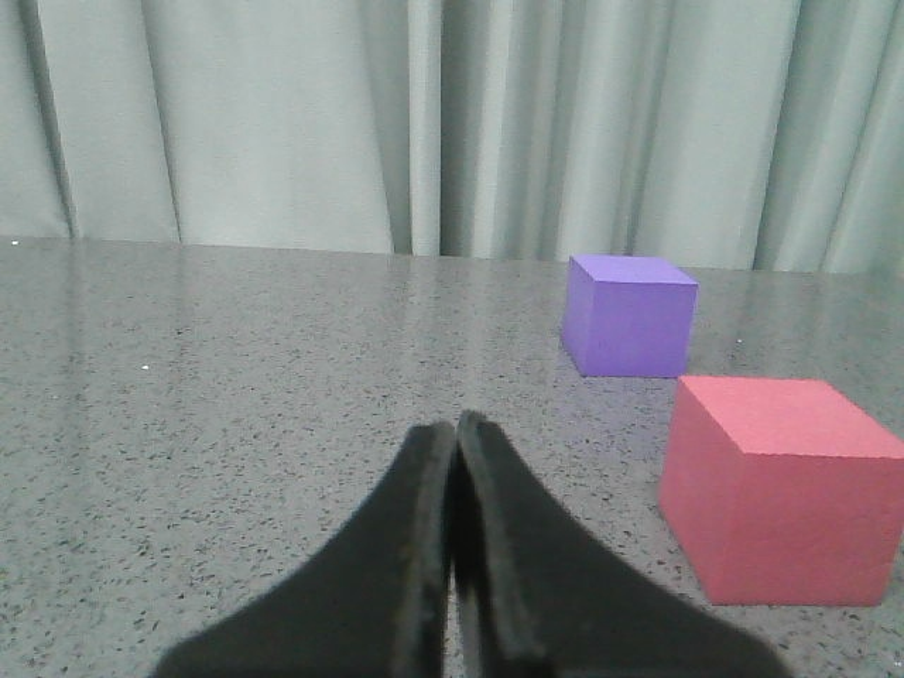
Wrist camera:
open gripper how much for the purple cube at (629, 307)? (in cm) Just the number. 8
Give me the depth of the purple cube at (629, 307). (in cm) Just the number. 40
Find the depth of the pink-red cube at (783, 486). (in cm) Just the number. 22
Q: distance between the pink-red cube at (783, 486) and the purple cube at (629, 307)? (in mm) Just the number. 186
